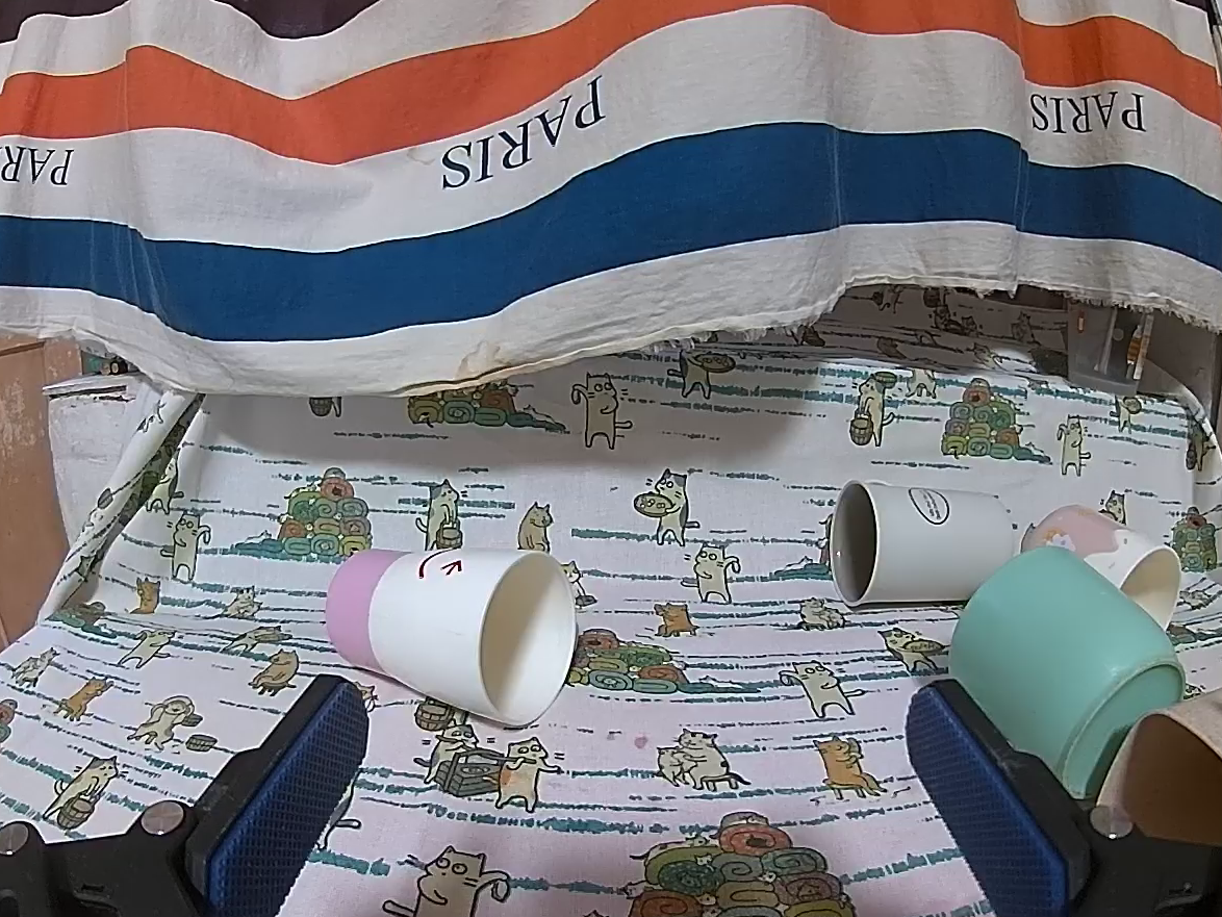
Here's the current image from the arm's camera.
Input: open gripper how much for the white cup at column 477, row 629? (Unit: inches)
Output: approximately 2.6 inches
Input: Can you estimate how far the teal cup at column 1054, row 653 is from the white cup at column 477, row 629? (Unit: inches)
Output: approximately 9.0 inches
Input: What depth would a depth sensor at the camera report for the teal cup at column 1054, row 653? (Unit: inches)
Output: approximately 8.1 inches
Input: the depth at the white cup at column 477, row 629? (Unit: inches)
Output: approximately 9.5 inches
